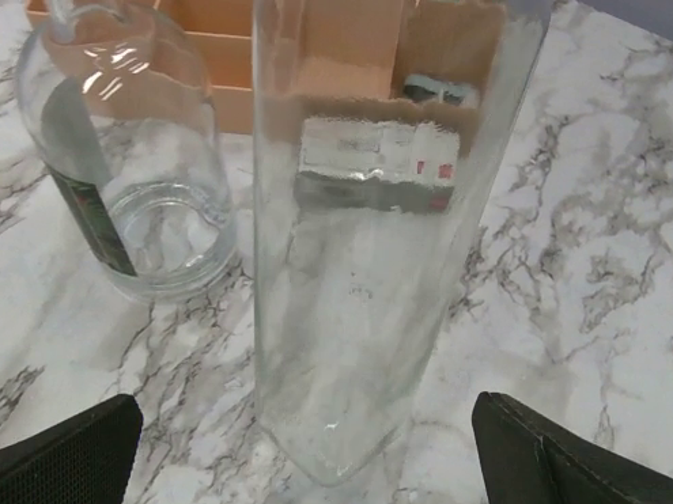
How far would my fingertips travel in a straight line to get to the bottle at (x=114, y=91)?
It's 194 millimetres.

